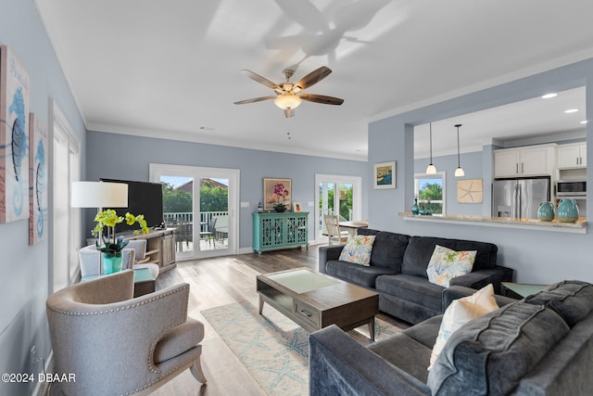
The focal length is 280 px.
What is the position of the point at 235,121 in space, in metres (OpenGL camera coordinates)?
(-1.02, 1.30, -4.73)

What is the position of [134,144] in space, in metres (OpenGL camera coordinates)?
(-3.01, 1.00, -5.21)

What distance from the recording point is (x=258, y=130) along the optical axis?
5.36 meters

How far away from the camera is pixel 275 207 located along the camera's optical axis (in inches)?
267

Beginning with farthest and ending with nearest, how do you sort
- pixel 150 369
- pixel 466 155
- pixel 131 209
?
1. pixel 466 155
2. pixel 131 209
3. pixel 150 369

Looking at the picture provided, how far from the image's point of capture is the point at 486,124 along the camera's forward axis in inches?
192

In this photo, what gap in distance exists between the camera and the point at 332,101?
2.87m

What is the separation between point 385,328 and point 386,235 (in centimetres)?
137

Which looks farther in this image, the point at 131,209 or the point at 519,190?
the point at 519,190

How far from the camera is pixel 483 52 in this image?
2.52 metres

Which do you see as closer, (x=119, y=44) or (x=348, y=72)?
(x=119, y=44)

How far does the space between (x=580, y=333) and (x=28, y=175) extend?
2644 millimetres

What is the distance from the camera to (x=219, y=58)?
2627 millimetres

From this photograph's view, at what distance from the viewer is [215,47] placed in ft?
7.99

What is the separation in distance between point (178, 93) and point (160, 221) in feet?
8.34

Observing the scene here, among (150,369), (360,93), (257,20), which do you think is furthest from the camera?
(360,93)

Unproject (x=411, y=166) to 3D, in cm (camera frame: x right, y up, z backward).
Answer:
(169, 46, -410)

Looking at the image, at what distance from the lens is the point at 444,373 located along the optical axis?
91 cm

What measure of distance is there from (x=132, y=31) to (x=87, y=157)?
3521 mm

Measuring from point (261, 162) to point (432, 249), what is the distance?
4.47 meters

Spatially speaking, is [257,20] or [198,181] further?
[198,181]

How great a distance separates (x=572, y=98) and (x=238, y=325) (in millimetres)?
4915

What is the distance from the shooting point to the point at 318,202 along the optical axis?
7754 millimetres
